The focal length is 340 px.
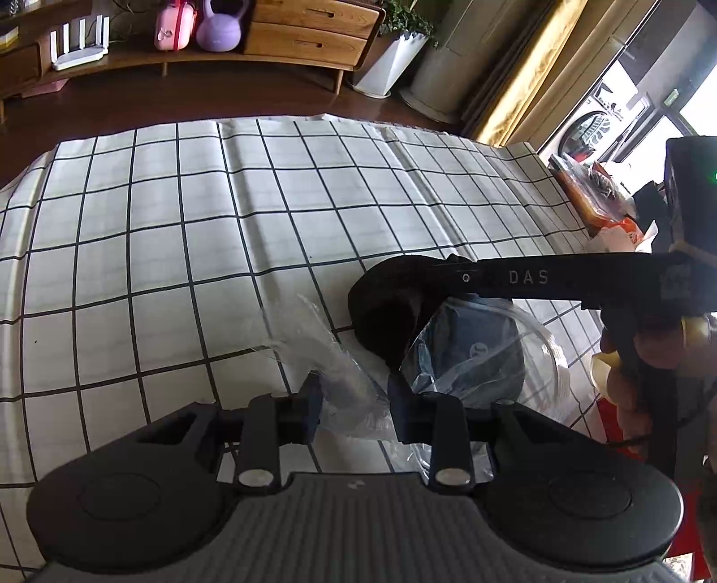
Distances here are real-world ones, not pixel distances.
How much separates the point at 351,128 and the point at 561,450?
33.4 cm

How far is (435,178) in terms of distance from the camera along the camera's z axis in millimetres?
324

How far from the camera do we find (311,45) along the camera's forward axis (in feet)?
3.458

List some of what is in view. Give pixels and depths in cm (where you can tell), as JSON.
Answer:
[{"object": "checked tablecloth", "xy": [179, 251], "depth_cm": 18.4}, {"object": "clear plastic bag", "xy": [354, 395]}]

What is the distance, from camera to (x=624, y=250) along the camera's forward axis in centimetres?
33.1

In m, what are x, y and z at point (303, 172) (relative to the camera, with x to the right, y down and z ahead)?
(-0.042, -0.102, 0.257)

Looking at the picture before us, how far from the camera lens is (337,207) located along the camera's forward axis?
0.250 meters

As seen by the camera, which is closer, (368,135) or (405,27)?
(368,135)

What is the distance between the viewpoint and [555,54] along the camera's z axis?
40.49 inches

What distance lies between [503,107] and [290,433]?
5.529 ft

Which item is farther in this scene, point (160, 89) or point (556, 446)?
point (160, 89)

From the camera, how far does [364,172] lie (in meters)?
0.283

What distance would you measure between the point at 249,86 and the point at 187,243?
51.63 inches

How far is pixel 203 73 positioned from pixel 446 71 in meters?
1.132

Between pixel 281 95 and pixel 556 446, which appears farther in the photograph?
pixel 281 95

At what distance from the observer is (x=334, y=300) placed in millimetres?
208

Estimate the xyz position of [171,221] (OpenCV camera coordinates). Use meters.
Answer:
(-0.119, -0.050, 0.191)

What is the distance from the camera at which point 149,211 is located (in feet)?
0.617
